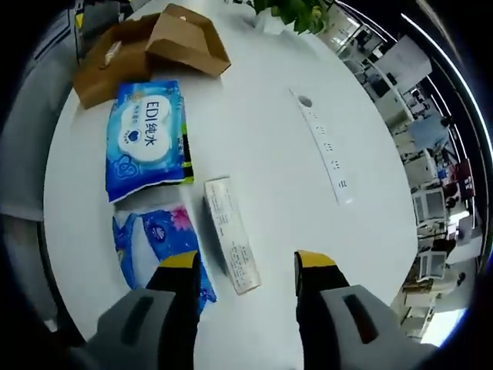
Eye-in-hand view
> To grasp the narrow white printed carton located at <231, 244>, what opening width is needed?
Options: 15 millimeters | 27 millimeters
27 millimeters
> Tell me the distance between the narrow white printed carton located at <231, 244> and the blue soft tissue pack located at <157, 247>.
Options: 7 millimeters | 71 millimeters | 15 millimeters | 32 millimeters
71 millimeters
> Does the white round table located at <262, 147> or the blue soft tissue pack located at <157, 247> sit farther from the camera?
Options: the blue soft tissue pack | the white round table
the white round table
